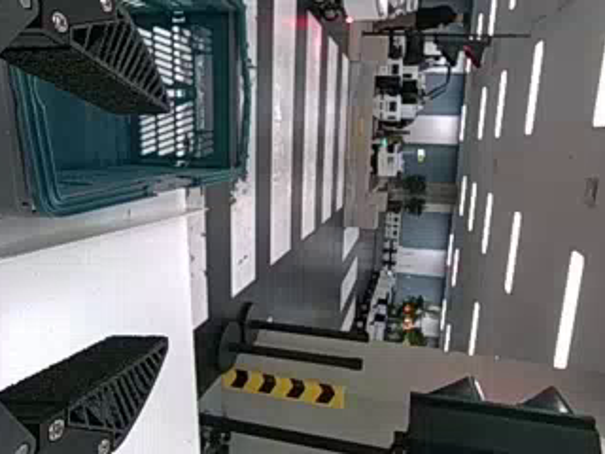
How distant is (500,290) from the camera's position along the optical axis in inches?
260.91

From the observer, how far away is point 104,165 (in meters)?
0.500

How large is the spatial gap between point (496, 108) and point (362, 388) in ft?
24.069

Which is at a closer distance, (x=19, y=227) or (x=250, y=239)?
(x=19, y=227)

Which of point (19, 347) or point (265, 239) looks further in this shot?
point (265, 239)

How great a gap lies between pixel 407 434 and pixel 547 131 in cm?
458.8

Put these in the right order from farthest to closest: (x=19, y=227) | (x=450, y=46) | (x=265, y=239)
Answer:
(x=450, y=46)
(x=265, y=239)
(x=19, y=227)

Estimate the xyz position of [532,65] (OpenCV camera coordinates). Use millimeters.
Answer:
(3364, -2372, 5812)

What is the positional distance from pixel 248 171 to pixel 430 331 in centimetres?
989.5

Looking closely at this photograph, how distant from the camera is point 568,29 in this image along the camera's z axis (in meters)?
4.471

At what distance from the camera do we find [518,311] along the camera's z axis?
548.5 cm

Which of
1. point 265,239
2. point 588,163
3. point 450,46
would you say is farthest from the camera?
point 450,46

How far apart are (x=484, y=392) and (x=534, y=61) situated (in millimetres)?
5002

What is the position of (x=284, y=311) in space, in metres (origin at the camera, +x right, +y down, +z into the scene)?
(-0.167, 0.803, 3.928)

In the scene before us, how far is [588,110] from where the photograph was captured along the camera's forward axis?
12.314 feet

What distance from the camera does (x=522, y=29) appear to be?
21.039ft

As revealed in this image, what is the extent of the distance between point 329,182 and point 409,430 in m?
4.064

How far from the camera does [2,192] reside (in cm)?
22.9

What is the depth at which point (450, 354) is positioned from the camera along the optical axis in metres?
2.997

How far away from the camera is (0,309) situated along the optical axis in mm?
392

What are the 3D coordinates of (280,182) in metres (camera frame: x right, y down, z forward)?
(-0.181, -0.378, 3.501)

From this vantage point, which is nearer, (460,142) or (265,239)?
(265,239)

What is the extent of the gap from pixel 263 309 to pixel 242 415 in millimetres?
878
